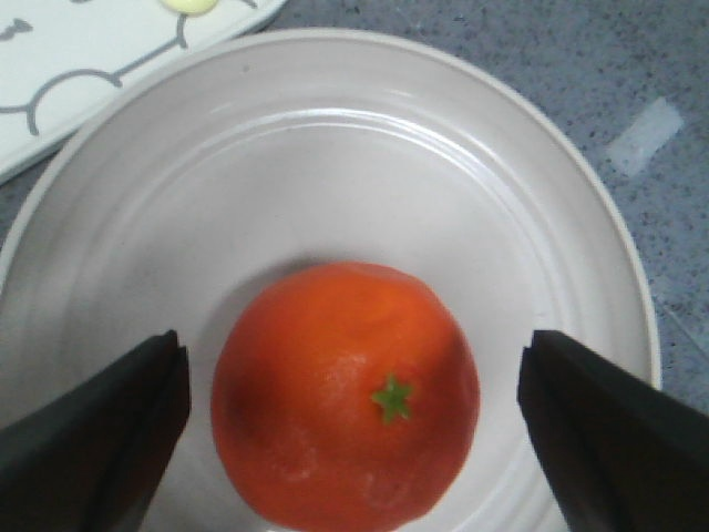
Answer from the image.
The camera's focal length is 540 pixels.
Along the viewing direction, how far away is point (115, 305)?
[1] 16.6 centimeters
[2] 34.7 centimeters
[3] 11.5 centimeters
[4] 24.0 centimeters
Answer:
[1] 16.6 centimeters
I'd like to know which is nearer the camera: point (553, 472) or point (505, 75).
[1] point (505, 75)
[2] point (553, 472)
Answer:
[2] point (553, 472)
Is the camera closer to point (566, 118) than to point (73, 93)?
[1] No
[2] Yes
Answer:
[1] No
